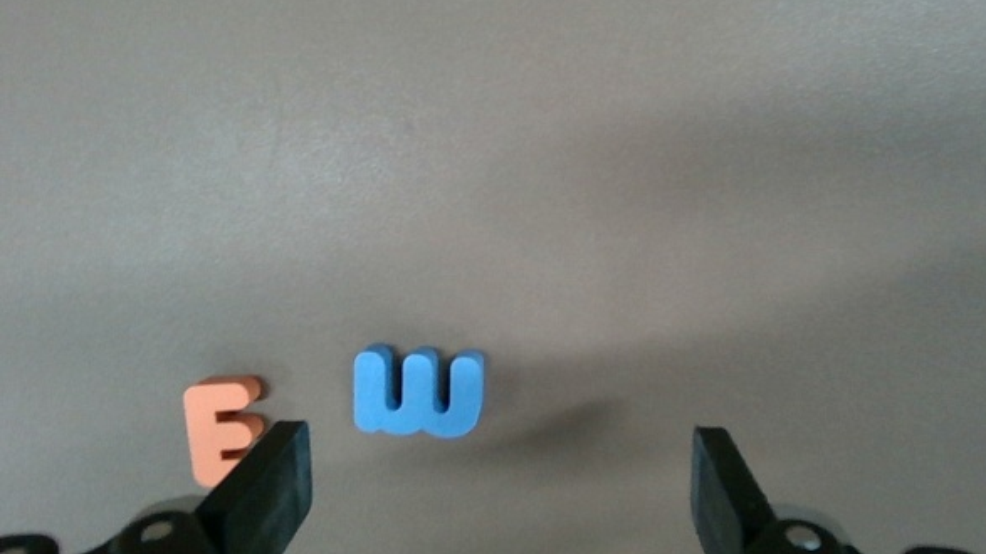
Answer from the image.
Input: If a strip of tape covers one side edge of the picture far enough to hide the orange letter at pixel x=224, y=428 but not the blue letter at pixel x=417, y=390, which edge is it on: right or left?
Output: left
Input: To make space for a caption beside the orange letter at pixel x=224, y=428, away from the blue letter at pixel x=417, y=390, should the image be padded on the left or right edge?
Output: left
